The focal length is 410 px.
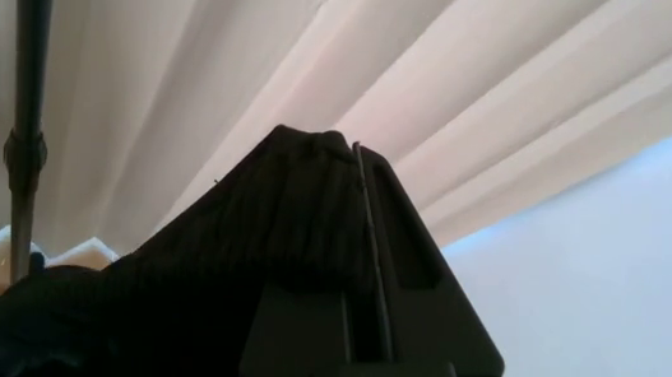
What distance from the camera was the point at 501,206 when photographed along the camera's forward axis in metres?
1.039

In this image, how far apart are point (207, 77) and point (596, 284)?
2.938 ft

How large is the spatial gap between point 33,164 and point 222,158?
36.4cm

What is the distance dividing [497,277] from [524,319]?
0.386 feet

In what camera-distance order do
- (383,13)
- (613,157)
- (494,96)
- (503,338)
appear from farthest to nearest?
(503,338) → (613,157) → (494,96) → (383,13)

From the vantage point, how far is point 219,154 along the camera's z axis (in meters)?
0.697

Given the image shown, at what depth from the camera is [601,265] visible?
2.979ft

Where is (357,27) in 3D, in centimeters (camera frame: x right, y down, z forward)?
(2.7, -20.4, 51.6)

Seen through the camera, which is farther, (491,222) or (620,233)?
(491,222)

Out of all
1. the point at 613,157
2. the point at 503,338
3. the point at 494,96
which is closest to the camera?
the point at 494,96

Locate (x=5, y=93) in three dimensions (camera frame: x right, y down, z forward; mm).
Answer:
(-532, -153, 619)

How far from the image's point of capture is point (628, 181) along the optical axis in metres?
0.884

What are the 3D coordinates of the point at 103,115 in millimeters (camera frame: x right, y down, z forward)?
(-373, -118, 632)

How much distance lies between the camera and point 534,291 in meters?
1.006

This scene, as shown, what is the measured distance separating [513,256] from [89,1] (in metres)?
1.028

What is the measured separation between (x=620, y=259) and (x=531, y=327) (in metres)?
0.254

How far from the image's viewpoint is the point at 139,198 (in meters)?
0.871

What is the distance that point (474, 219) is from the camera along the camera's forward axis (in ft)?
3.587

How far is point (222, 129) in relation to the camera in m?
0.645

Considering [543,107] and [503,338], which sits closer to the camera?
[543,107]

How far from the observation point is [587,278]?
0.926 m

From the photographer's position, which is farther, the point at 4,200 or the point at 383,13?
the point at 4,200

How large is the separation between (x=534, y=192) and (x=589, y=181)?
114 millimetres
